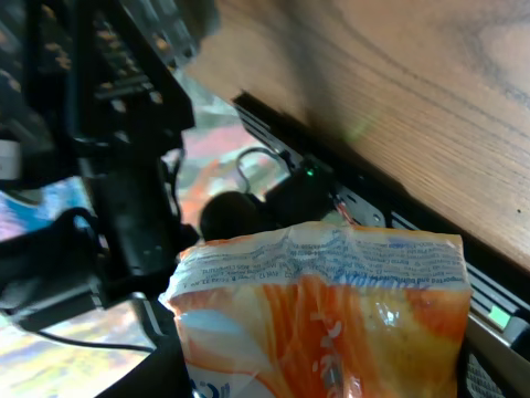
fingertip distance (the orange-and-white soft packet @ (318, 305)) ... 3 cm
